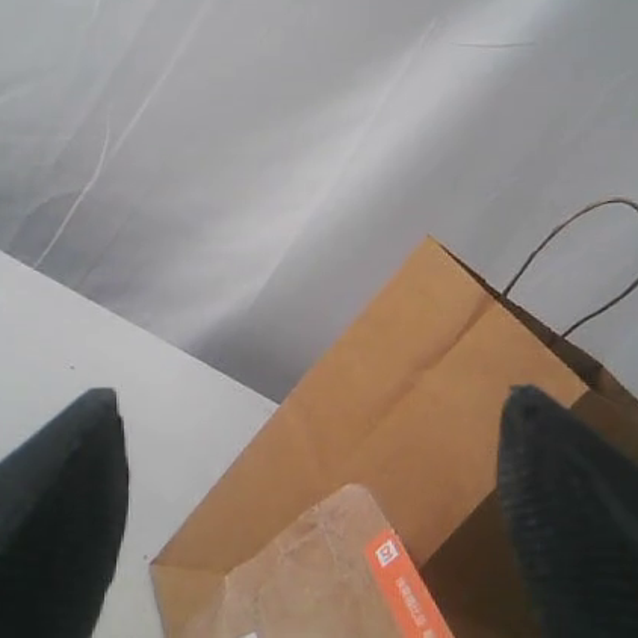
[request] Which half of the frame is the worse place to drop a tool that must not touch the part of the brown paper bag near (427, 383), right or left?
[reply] right
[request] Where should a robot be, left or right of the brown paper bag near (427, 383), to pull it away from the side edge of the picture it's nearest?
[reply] left
